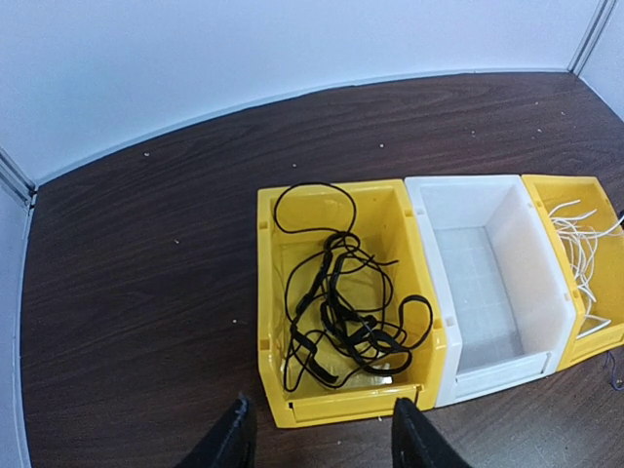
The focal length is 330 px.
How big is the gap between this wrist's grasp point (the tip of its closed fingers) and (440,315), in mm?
139

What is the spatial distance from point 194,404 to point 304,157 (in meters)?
0.290

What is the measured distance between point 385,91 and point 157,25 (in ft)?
1.090

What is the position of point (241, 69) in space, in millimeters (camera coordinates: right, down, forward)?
(-111, -244, 406)

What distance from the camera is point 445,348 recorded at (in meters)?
0.198

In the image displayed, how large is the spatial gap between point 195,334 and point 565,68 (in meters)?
0.914

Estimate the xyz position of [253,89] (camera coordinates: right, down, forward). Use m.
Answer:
(-0.098, -0.228, 0.440)

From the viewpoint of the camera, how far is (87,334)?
0.895 feet

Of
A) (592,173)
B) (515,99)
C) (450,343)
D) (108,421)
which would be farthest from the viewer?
(515,99)

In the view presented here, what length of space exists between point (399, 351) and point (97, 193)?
0.403 m

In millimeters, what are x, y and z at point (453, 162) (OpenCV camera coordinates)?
(167, -103, 380)

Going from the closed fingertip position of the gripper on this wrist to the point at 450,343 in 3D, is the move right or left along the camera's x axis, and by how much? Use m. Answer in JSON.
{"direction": "right", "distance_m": 0.085}

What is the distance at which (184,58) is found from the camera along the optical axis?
360 millimetres

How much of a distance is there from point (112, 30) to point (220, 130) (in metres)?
0.202

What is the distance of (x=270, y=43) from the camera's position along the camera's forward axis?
1.266 ft

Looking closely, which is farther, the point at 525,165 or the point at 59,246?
the point at 525,165

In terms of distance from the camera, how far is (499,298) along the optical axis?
291 millimetres

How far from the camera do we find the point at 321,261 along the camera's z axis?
1.019 ft

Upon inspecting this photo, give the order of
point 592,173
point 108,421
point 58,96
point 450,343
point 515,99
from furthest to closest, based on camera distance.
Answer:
1. point 515,99
2. point 592,173
3. point 58,96
4. point 108,421
5. point 450,343

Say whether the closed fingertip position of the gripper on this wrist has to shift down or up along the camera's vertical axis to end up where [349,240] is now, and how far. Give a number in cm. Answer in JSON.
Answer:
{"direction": "up", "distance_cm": 5.7}

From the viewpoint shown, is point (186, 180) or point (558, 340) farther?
point (186, 180)

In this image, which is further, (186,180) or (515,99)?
(515,99)

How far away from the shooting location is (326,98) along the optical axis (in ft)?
1.441

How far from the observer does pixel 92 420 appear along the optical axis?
0.231 metres

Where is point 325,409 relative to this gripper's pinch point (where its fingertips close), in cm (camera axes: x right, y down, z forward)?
(0.2, 6.4, 12.0)

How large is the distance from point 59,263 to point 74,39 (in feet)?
0.907

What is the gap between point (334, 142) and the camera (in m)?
0.394
